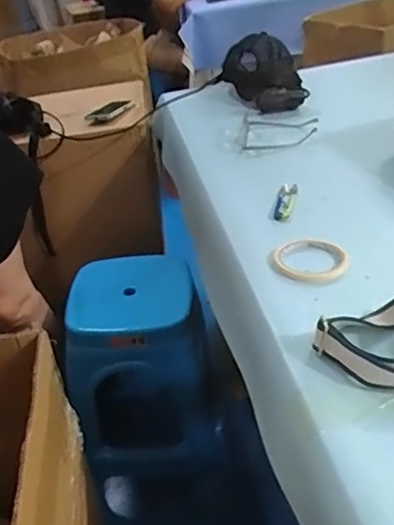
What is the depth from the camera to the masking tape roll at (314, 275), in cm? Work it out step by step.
Edges: (270, 261), (349, 261)
Actual span across the line of sight ≈ 10.4 cm
Span in pixels = 349 - 270 = 79 px
Focal length ≈ 550 px
Distance from the camera = focal length * actual span / span in pixels = 550 * 10.4 / 79 = 72.4 cm
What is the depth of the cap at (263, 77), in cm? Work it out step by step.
Edges: (234, 44), (299, 106)
Actual span across the line of sight ≈ 20.5 cm
Span in pixels = sqrt((299 - 234)^2 + (106 - 44)^2) = 90 px
Distance from the camera = focal length * actual span / span in pixels = 550 * 20.5 / 90 = 125.3 cm
